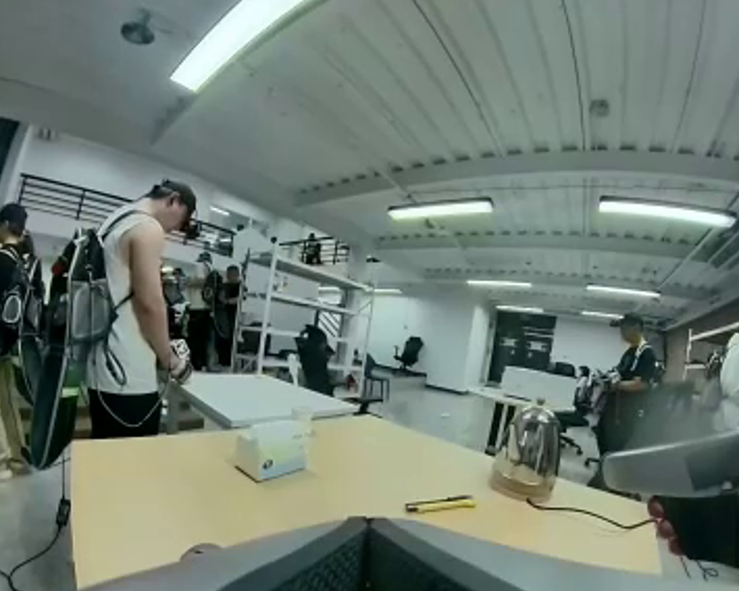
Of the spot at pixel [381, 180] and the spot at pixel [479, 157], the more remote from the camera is the spot at pixel [381, 180].
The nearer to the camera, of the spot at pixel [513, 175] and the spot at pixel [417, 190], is the spot at pixel [513, 175].
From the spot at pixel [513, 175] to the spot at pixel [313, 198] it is 242 centimetres.
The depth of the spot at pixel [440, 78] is 206 centimetres.
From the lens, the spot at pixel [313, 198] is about 409 centimetres away.
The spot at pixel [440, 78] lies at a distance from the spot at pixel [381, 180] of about 154 centimetres.
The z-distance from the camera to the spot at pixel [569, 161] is 241 centimetres.
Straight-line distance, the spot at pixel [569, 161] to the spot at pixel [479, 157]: 81 centimetres.
